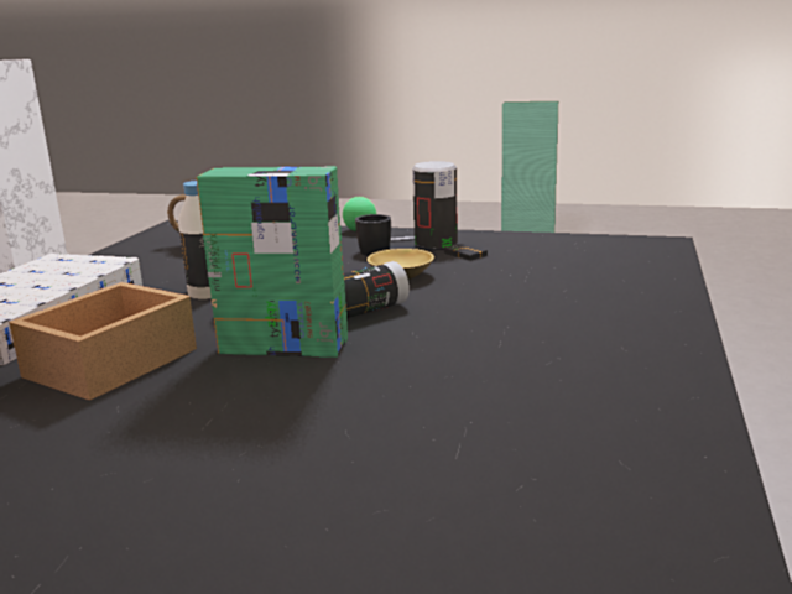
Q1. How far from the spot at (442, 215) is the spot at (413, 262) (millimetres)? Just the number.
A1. 112

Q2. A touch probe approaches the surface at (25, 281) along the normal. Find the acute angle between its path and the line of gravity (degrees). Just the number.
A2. 0

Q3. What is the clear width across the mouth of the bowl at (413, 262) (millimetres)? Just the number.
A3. 83

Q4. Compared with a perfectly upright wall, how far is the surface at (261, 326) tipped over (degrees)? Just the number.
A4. 0

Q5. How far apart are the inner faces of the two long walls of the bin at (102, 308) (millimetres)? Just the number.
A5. 91

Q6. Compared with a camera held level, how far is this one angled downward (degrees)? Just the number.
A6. 19

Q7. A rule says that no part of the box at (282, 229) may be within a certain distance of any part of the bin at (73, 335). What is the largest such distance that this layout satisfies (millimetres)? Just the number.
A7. 29

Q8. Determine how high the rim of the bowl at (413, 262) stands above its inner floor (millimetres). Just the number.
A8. 20

